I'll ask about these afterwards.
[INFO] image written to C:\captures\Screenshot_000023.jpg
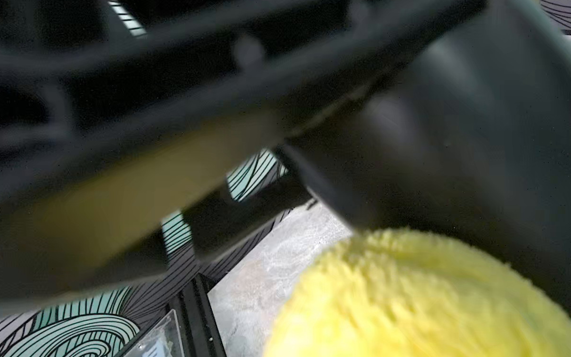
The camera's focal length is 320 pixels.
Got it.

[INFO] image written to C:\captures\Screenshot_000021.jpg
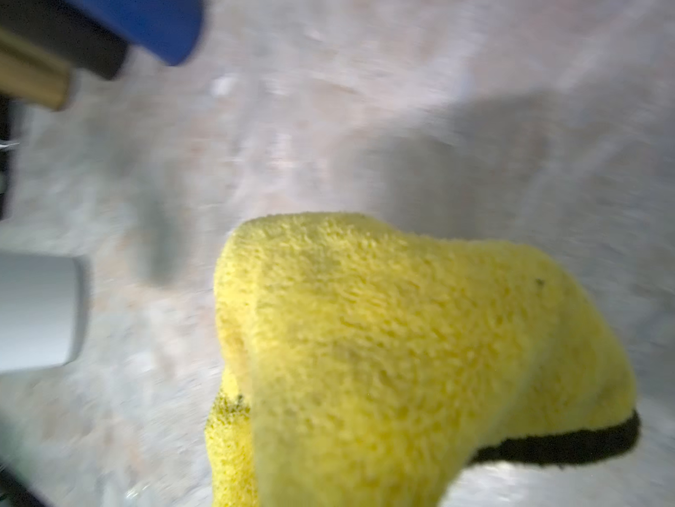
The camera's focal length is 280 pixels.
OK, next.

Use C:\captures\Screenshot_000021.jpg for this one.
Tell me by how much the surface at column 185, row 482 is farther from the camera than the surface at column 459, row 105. 0.073 meters.
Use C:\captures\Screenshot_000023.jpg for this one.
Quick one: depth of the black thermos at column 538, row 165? 0.053 meters.
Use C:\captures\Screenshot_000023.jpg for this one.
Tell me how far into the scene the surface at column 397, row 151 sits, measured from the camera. 0.063 meters.
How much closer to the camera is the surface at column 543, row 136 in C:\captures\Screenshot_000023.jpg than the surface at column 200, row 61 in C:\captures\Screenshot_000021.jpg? 0.187 meters.
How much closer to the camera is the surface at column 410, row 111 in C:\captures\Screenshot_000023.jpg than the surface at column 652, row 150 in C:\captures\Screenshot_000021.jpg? 0.062 meters.
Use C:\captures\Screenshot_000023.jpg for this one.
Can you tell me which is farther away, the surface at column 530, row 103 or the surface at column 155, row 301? The surface at column 155, row 301.
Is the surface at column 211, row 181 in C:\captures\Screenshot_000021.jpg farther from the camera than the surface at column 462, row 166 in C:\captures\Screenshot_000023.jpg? Yes.
